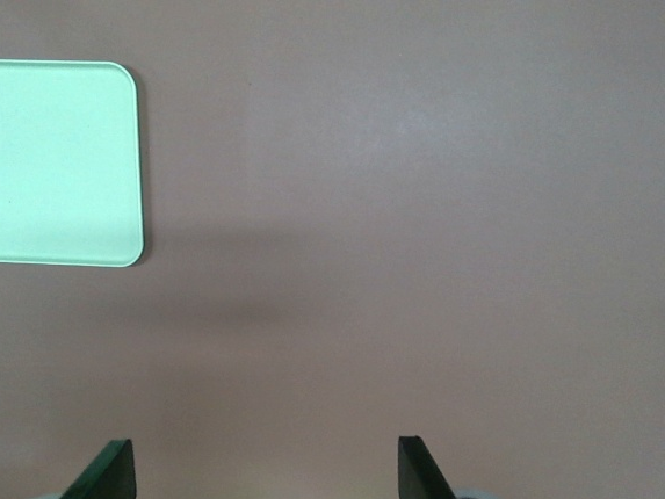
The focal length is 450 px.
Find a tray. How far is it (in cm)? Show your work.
Location: (33, 161)
Edges: (33, 60), (33, 262)
Apparent size = 262 − 60 = 202 px
Real size ≈ 26.8 cm
Depth = focal length × real size ÷ apparent size = 450 × 26.8 ÷ 202 = 59.7 cm
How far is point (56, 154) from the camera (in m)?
0.601
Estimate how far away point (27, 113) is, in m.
0.589
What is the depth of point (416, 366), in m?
0.645
